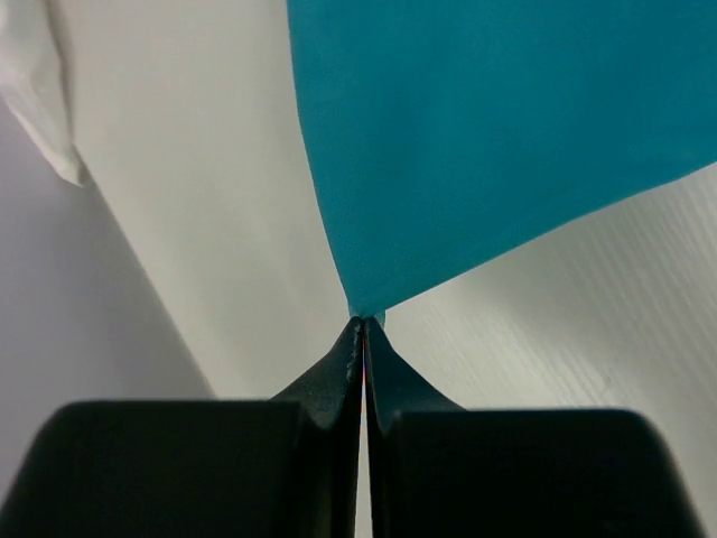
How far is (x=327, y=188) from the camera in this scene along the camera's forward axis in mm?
210

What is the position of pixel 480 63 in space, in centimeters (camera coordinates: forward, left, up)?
(17.4, -4.6, 8.3)

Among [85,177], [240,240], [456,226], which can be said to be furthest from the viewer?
[85,177]

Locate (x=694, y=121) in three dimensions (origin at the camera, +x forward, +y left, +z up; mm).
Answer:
(163, -124, 56)

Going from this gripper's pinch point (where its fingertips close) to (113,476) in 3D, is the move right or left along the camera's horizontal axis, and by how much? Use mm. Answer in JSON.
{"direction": "left", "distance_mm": 16}

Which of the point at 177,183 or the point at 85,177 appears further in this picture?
the point at 85,177

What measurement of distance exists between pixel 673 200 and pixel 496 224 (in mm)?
84

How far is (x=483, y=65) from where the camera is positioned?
174 mm

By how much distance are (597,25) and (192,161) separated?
0.852 ft

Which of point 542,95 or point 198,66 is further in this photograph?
point 198,66

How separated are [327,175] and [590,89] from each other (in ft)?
0.378

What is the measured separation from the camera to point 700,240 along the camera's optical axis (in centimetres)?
19.6

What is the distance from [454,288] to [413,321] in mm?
33

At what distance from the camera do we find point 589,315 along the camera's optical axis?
0.728 feet

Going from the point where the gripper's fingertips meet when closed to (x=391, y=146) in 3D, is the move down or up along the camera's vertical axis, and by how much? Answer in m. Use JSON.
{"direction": "up", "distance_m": 0.074}

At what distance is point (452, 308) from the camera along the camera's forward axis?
0.251 meters

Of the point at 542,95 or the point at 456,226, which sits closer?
the point at 542,95

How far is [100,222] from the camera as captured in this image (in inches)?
16.18

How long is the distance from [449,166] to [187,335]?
10.04 inches

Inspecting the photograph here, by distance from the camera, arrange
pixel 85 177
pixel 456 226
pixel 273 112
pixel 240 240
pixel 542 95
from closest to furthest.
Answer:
1. pixel 542 95
2. pixel 456 226
3. pixel 273 112
4. pixel 240 240
5. pixel 85 177

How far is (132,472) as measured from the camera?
3.1 cm

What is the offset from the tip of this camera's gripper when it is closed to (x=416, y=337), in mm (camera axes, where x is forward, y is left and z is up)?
(116, -33, -22)

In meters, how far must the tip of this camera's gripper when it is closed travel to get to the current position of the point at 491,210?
0.083

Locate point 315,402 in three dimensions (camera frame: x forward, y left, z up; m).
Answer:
(0.078, 0.009, -0.023)

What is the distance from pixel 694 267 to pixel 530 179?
91 millimetres

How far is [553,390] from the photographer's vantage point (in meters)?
0.237

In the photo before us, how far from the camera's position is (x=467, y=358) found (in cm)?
25.4
